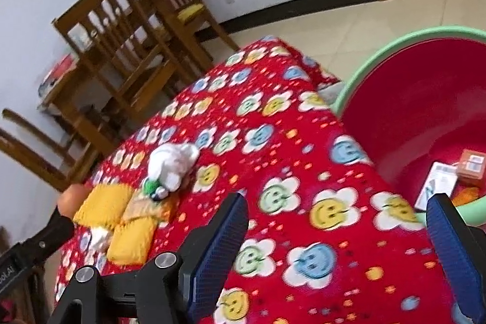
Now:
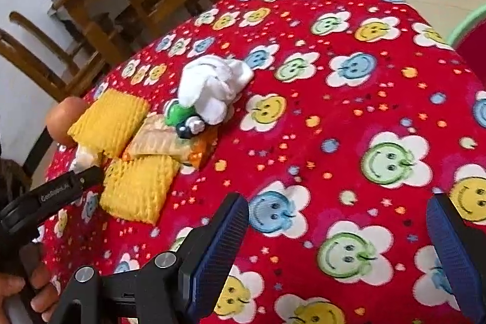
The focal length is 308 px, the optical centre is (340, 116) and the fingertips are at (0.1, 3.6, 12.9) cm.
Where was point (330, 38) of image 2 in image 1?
[248, 116]
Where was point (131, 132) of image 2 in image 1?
[124, 206]
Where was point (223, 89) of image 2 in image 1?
[177, 166]
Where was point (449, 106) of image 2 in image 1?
[314, 153]
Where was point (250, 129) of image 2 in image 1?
[198, 191]
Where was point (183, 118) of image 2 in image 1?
[153, 189]
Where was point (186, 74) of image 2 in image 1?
[152, 159]
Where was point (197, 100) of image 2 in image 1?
[160, 176]
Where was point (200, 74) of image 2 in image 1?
[160, 158]
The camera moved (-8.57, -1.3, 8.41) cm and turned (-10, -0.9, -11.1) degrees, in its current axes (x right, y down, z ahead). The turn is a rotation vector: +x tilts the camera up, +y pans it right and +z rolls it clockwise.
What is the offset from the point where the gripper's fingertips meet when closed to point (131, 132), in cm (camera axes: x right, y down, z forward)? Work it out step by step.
Same point in image 1: (124, 206)
Lens distortion: too large to triangulate
Depth ~ 25.6 cm
Right of the camera ~ -20.9 cm
Down from the camera ~ 1.6 cm
From the fingertips = (right, down, depth) - fingertips = (-20.9, 1.6, 25.6) - (0.1, 3.6, 12.9) = (-21.0, -2.0, 12.7) cm
Is that point where the fingertips would close? no
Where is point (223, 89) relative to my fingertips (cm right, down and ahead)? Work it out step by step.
Same point in image 1: (177, 166)
Lens distortion: too large to triangulate
Depth ~ 20.9 cm
Right of the camera ~ -8.3 cm
Down from the camera ~ -1.9 cm
From the fingertips = (right, down, depth) - fingertips = (-8.3, -1.9, 20.9) - (0.1, 3.6, 12.9) = (-8.4, -5.5, 8.0) cm
Is that point where the fingertips would close? no
